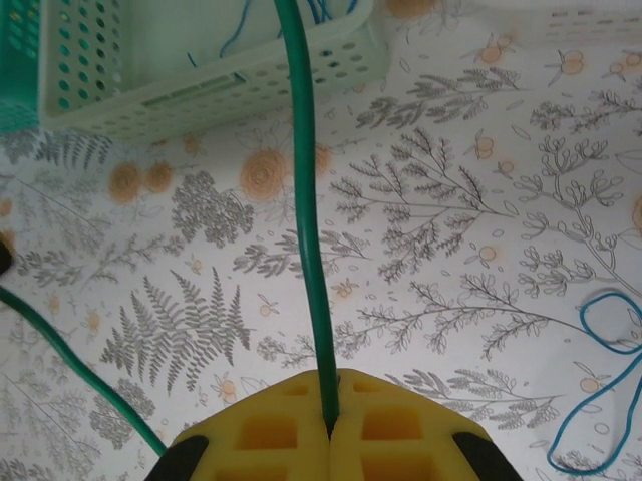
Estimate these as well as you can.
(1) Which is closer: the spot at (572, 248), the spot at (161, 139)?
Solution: The spot at (572, 248)
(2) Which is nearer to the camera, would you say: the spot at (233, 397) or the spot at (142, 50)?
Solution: The spot at (233, 397)
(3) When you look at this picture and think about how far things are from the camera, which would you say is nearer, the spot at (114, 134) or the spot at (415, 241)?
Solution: The spot at (415, 241)
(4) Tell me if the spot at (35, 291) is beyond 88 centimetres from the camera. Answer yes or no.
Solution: No
